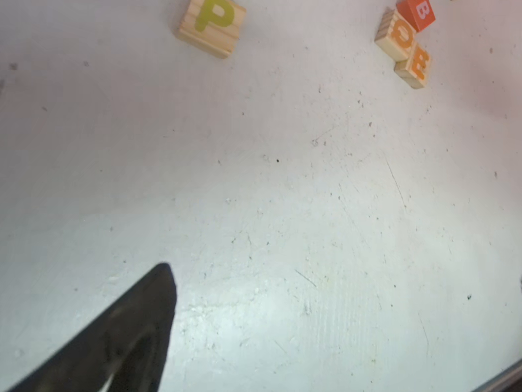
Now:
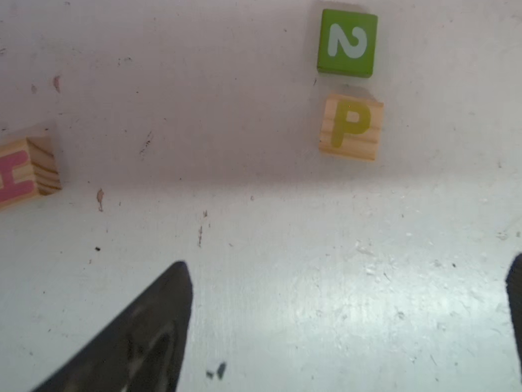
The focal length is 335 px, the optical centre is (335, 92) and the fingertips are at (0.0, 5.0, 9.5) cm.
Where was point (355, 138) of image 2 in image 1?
[218, 29]
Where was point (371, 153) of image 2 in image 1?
[229, 47]
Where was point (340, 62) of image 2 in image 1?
out of view
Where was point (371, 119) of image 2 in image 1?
[234, 18]
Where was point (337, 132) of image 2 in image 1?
[202, 18]
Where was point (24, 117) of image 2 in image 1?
out of view
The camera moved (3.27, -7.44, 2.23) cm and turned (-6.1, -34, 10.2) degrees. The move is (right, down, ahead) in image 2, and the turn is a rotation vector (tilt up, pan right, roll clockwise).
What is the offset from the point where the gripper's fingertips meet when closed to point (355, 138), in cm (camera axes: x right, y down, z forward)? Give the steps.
Same point in image 1: (218, 29)
Lens distortion: small
With the camera's turn undone = (218, 29) rotated by (6.1, 34, -10.2) degrees = (409, -3)
Shift in y = -3 − 138 = -141 px
Pixels from centre = -3 − 92 = -95 px
Depth = (focal length × move down − pixels from centre × move ahead) / shift = (335 × (-7.44) − (-95) × 2.23) / (-141) = (-2492.4 − (-211.85)) / (-141) = -2280.55 / (-141) = 16.2 cm
Right of the camera = (x − centre x) × depth / focal length = (355 − 335) × 16.2 / 335 = 1.0 cm
Down from the camera = (y − centre y) × depth / focal length = (138 − 92) × 16.2 / 335 = 2.2 cm
Offset = (right, down, depth) − fingertips = (1.0, 2.2, 16.2) − (0.0, 5.0, 9.5) = (1.0, -2.8, 6.7) cm
If I closed now, would that point be between the fingertips? no
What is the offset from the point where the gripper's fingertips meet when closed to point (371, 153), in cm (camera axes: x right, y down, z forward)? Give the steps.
Same point in image 1: (229, 47)
Lens distortion: small
With the camera's turn undone = (229, 47) rotated by (6.1, 34, -10.2) degrees = (423, 12)
Shift in y = 12 − 153 = -141 px
Pixels from centre = 12 − 92 = -80 px
Depth = (focal length × move down − pixels from centre × move ahead) / shift = (335 × (-7.44) − (-80) × 2.23) / (-141) = (-2492.4 − (-178.4)) / (-141) = -2314 / (-141) = 16.4 cm
Right of the camera ≈ 1.8 cm
Down from the camera ≈ 2.8 cm
Offset = (right, down, depth) − fingertips = (1.8, 2.8, 16.4) − (0.0, 5.0, 9.5) = (1.8, -2.2, 6.9) cm
If I closed now, would that point be between the fingertips? no
